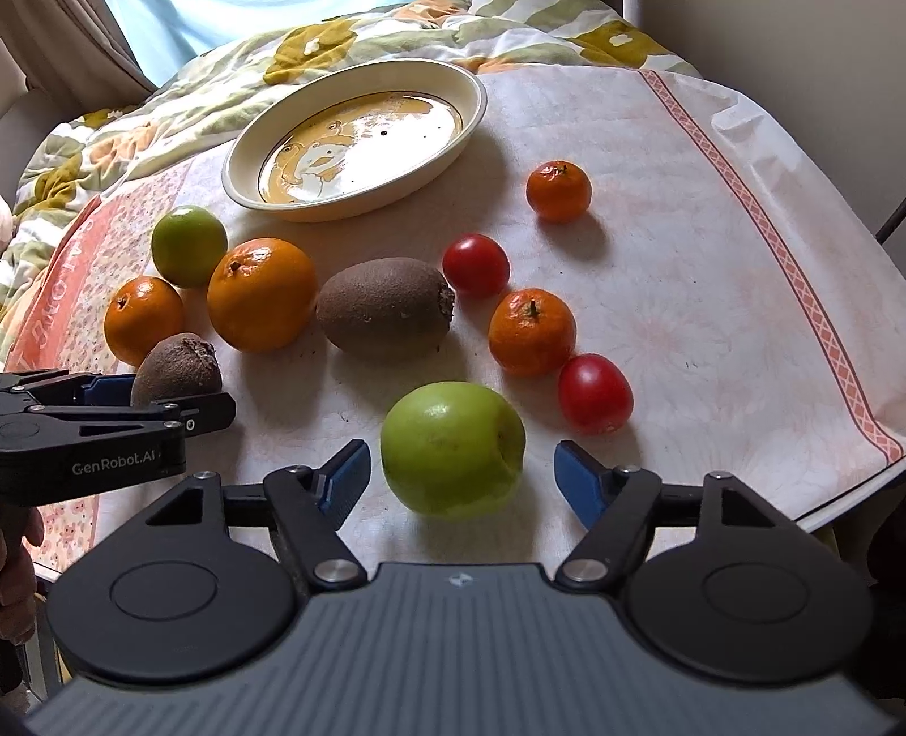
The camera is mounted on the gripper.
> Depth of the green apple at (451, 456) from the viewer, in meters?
0.115
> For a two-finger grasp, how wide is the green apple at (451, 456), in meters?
0.044
